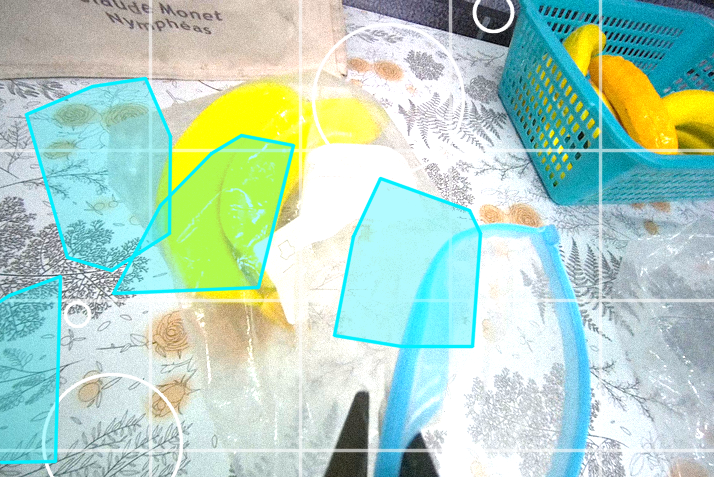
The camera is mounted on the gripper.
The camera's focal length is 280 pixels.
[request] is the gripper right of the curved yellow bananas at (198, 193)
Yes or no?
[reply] yes
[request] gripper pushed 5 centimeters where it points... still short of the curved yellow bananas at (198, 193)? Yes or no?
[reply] yes
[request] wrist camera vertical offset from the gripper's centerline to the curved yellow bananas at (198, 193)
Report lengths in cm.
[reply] up: 4
